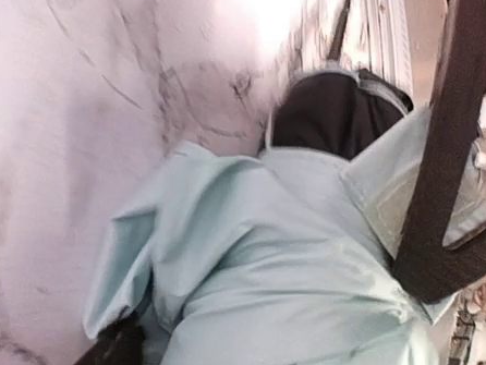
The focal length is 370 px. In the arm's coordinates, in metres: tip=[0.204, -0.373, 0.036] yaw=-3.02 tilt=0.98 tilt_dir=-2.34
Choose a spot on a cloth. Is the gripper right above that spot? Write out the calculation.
Cloth: pixel (251, 262)
Where the gripper would land: (182, 315)
Gap right in the picture ≈ -0.009 m, ignoring height (the point only appears right of the landing spot because of the viewpoint)
Gap up in the picture ≈ 0.024 m
Picture right, in the arm's axes = (cos(yaw), sin(yaw)) = (cos(-3.02), sin(-3.02)) = (-0.993, -0.121)
Picture up, in the arm's axes = (-sin(yaw), cos(yaw)) = (0.121, -0.993)
Move = gap right · picture right + gap up · picture up = -0.009 · (-0.993, -0.121) + 0.024 · (0.121, -0.993) = (0.012, -0.023) m
New position = tip + move = (0.204, -0.373) + (0.012, -0.023) = (0.216, -0.396) m
Length of the move = √(0.012² + (-0.023)²) = 0.026 m
Lined up (within 0.02 m)? 0.026 ≥ 0.02, so no
